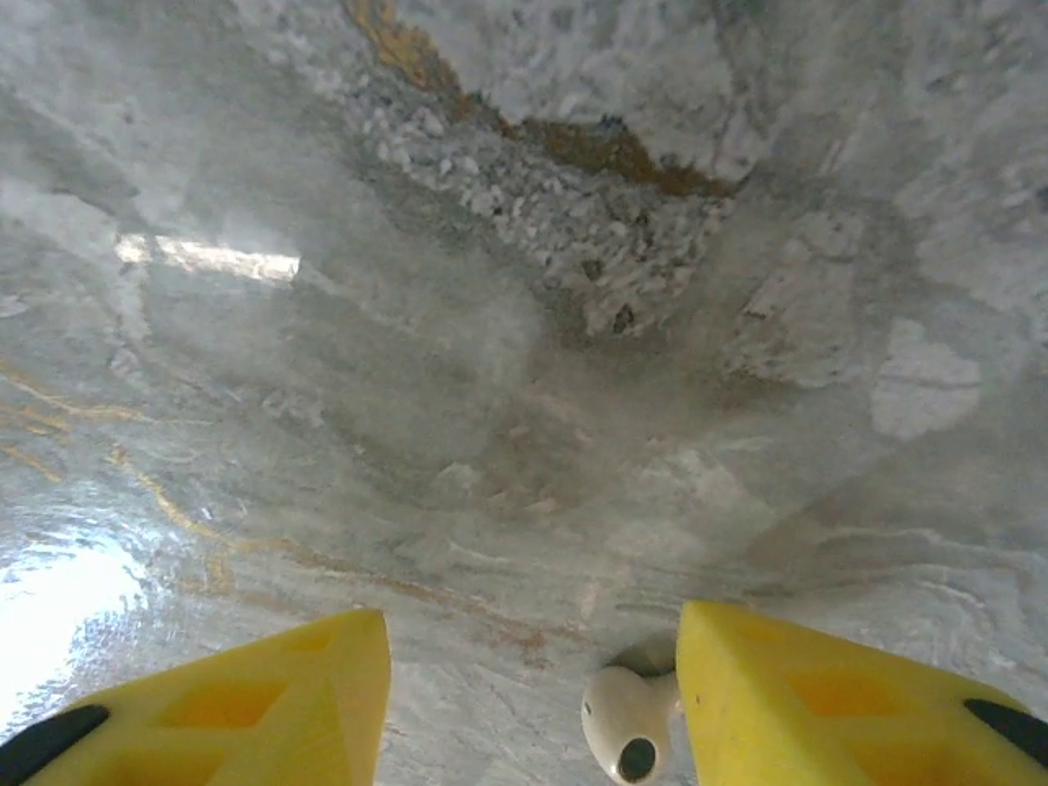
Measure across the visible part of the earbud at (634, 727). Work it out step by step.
Actual size ≈ 1.4 cm
Edges: (581, 721), (669, 732)
Apparent size = √((669 - 581)² + (732 - 721)²) = 89 px
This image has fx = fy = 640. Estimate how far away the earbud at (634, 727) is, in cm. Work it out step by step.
Distance from the camera = focal length × actual size / apparent size = 640 × 1.4 / 89 = 10.1 cm
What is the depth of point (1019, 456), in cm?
7.5
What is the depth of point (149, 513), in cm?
9.3
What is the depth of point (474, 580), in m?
0.098
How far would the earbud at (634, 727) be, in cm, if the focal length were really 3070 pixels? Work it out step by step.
Distance from the camera = focal length × actual size / apparent size = 3070 × 1.4 / 89 = 48.3 cm
